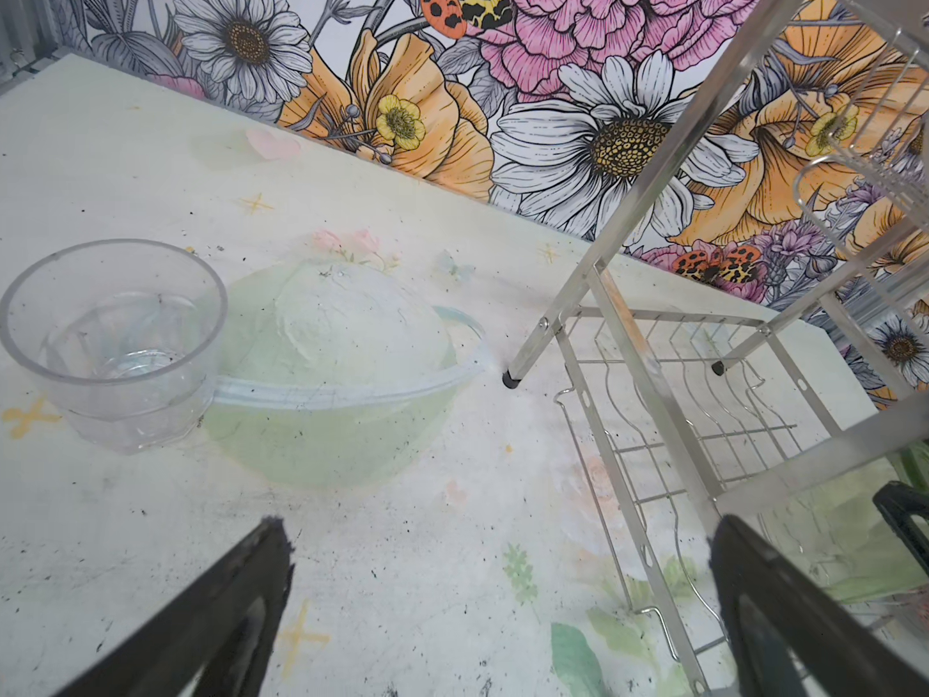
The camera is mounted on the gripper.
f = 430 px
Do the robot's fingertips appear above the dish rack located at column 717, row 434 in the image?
No.
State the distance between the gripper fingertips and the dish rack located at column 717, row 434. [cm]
I'd put it at 44.8 cm.
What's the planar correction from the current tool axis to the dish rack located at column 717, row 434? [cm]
Go 23.7 cm to the right and 24.4 cm down.
